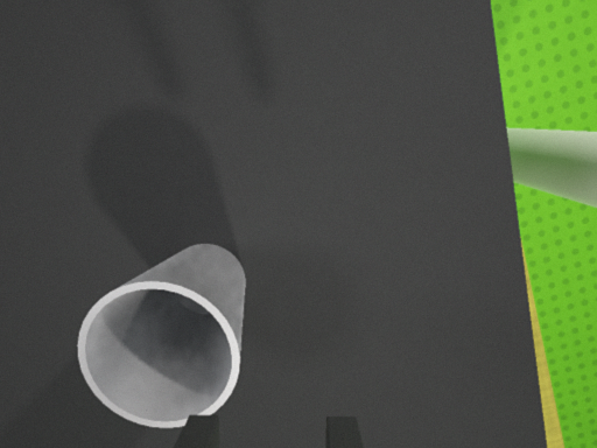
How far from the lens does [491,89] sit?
232mm

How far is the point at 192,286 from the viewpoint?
0.175m

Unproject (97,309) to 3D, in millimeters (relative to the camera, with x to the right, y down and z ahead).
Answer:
(-81, 34, 173)

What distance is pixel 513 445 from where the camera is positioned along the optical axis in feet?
0.932

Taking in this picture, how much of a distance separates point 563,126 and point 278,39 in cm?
115.4

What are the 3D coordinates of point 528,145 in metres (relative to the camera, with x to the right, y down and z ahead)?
(0.337, -0.115, 0.630)

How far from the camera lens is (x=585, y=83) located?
1.102 meters

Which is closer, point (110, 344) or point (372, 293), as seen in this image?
point (110, 344)

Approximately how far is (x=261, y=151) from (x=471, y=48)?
4.89 inches

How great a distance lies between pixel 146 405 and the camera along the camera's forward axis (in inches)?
7.51

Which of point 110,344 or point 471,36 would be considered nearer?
point 110,344

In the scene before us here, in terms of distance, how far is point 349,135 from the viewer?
0.240m

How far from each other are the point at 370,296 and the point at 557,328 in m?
1.259

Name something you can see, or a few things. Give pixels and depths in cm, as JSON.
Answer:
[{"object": "cup", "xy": [168, 338], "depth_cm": 23.2}]

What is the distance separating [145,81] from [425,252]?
18.6 centimetres

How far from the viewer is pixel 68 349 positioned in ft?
0.902

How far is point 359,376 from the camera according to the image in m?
0.275

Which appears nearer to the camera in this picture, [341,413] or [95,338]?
[95,338]
